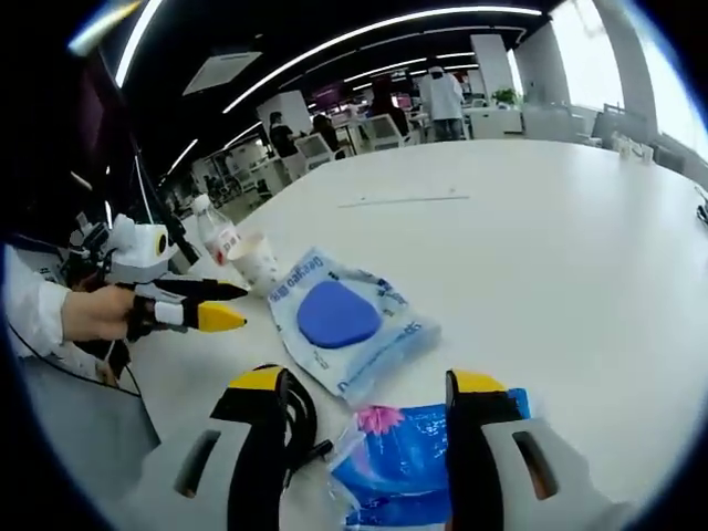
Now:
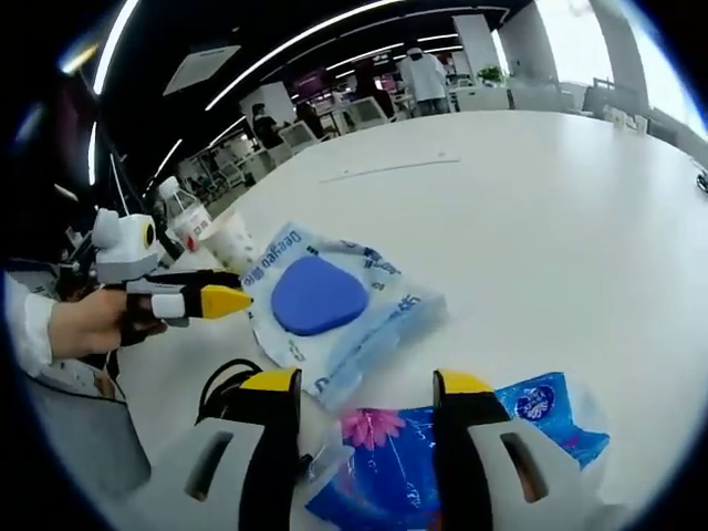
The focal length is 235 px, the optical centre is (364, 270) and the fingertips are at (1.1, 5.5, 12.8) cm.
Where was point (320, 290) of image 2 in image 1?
[341, 312]
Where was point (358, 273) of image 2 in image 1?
[373, 300]
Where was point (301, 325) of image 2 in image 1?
[324, 340]
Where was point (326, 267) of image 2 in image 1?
[345, 291]
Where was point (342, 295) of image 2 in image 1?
[358, 317]
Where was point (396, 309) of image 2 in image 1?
[402, 332]
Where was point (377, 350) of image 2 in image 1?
[386, 363]
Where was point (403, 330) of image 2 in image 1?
[406, 349]
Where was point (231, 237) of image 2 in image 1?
[259, 259]
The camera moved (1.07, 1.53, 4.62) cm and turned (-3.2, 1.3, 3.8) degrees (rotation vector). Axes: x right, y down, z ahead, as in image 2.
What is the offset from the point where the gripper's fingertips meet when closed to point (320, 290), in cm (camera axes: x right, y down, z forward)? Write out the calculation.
Same point in image 1: (341, 312)
Lens distortion: small
With the camera's turn undone = (341, 312) rotated by (3.2, -1.3, -3.8) degrees = (338, 300)
Disparity in x = 338 - 320 = 18 px
Pixels from centre = 338 - 364 = -26 px
Depth = (focal length * move right - pixels from centre * move ahead) / disparity = (235 * 1.07 - (-26) * 4.62) / 18 = (251.45 - (-120.12)) / 18 = 371.57 / 18 = 20.6 cm
Right of the camera = (x - centre x) * depth / focal length = (320 - 364) * 20.6 / 235 = -3.9 cm
Down from the camera = (y - centre y) * depth / focal length = (290 - 270) * 20.6 / 235 = 1.8 cm
Offset = (right, down, depth) - fingertips = (-3.9, 1.8, 20.6) - (1.1, 5.5, 12.8) = (-5.0, -3.7, 7.8) cm
Would closing now pinch that exact spot? no
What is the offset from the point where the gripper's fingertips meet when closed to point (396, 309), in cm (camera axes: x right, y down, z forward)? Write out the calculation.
Same point in image 1: (402, 332)
Lens distortion: small
With the camera's turn undone = (402, 332) rotated by (3.2, -1.3, -3.8) degrees = (400, 316)
Disparity in y = 316 - 309 = 7 px, too small to triangulate
Estimated depth ≈ 15.8 cm
Right of the camera = (x - centre x) * depth / focal length = (396 - 364) * 15.8 / 235 = 2.2 cm
Down from the camera = (y - centre y) * depth / focal length = (309 - 270) * 15.8 / 235 = 2.6 cm
Offset = (right, down, depth) - fingertips = (2.2, 2.6, 15.8) - (1.1, 5.5, 12.8) = (1.1, -2.9, 3.0) cm
Would closing now pinch that exact spot? no
